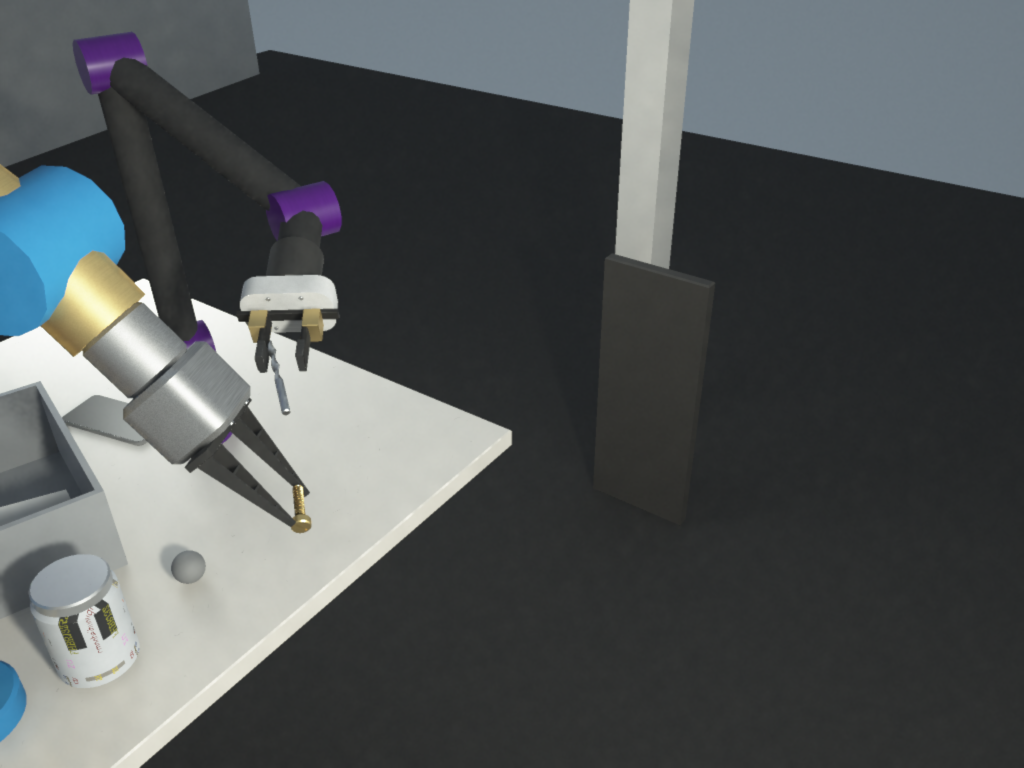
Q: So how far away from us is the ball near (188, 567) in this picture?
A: Close to 1.10 meters.
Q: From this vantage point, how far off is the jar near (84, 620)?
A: Its depth is about 0.94 meters.
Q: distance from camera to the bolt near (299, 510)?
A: I'd say 0.68 meters.
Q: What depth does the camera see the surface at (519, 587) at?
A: 2.28 meters, roughly.
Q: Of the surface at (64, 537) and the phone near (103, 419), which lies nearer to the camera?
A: It's the surface at (64, 537).
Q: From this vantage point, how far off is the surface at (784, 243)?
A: About 3.94 meters from the camera.
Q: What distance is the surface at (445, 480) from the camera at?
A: 1.28 meters from the camera.
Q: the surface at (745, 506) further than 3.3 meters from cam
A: No.
